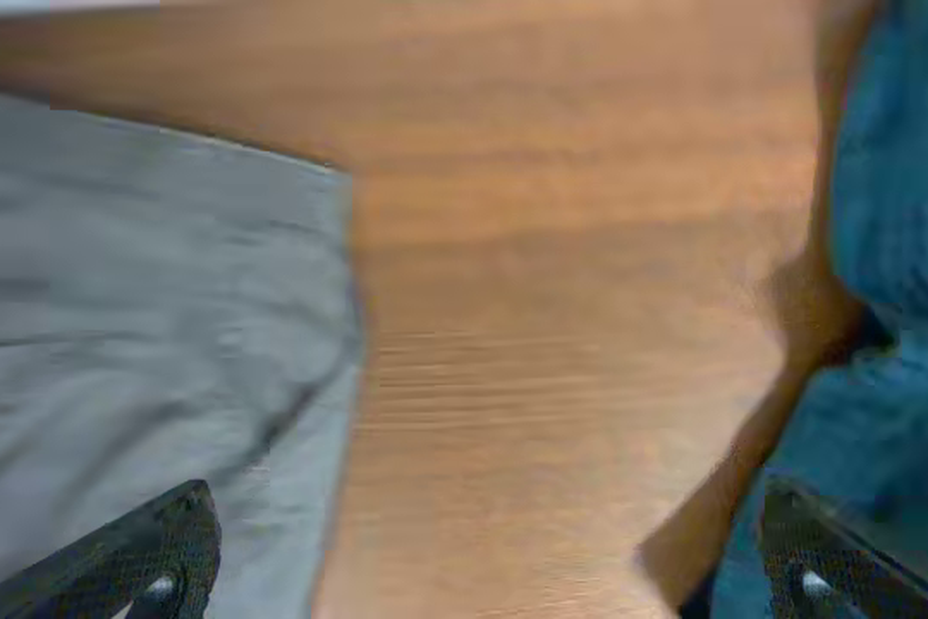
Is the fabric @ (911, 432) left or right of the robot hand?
Right, judging by the image.
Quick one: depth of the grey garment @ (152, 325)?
Around 0.287 m.
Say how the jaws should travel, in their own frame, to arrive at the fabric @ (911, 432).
The fingertips will meet the fabric @ (911, 432) after a gripper-frame move of 0.233 m to the right, 0.123 m down and 0.176 m forward.
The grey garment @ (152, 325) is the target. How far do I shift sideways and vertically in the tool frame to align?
Move the gripper 0.176 m to the left and 0.061 m down.
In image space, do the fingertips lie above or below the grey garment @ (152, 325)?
In the picture, the fingertips are below the grey garment @ (152, 325).
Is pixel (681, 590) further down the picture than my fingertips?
Yes.
